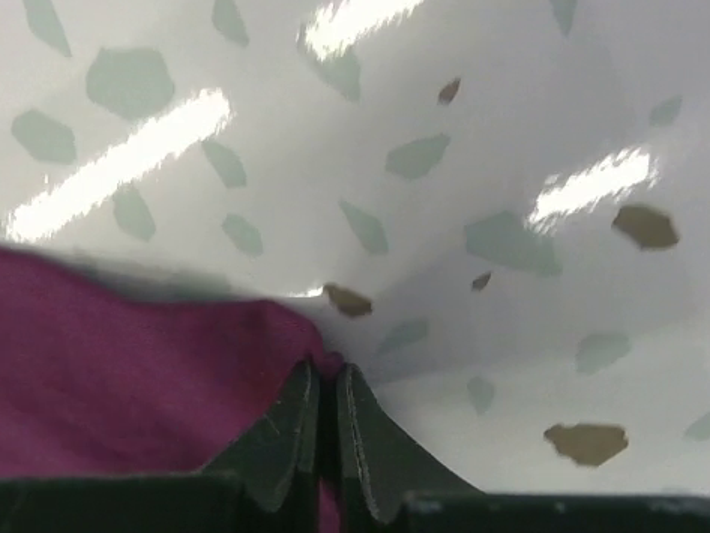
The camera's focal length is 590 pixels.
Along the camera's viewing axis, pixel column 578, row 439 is 14.7 centimetres out.
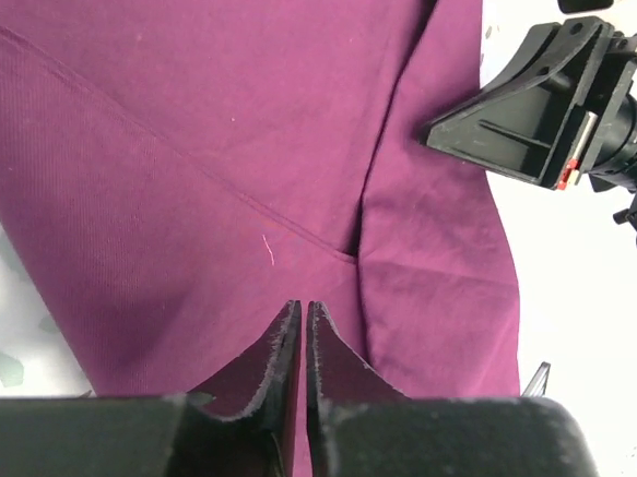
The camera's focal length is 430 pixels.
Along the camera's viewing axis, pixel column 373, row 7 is 21.3 centimetres out.
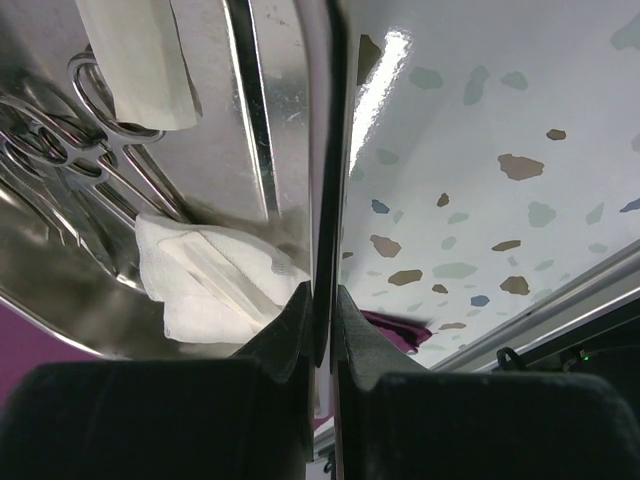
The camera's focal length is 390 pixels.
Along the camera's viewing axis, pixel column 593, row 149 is 14.6 centimetres out.
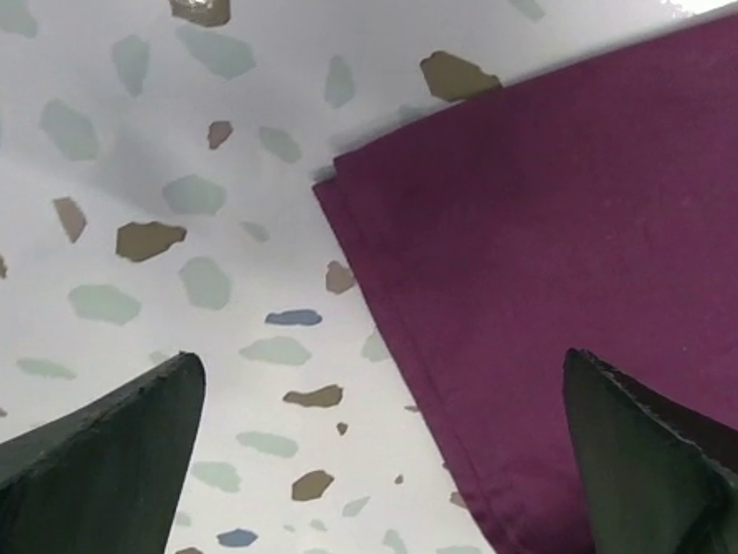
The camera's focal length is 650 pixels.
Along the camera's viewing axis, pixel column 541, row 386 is 20.7 centimetres out.
